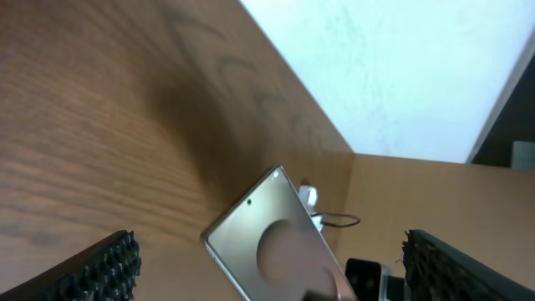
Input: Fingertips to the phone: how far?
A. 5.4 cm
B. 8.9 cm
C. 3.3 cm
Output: B.
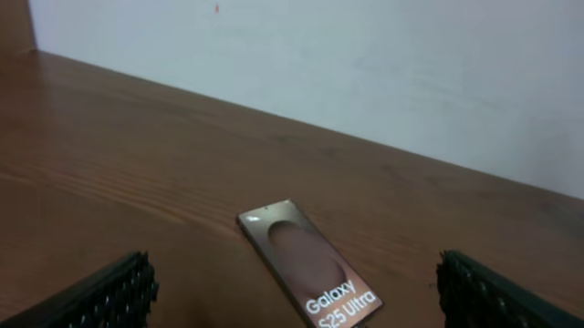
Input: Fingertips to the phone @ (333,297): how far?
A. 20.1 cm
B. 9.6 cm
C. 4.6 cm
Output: A.
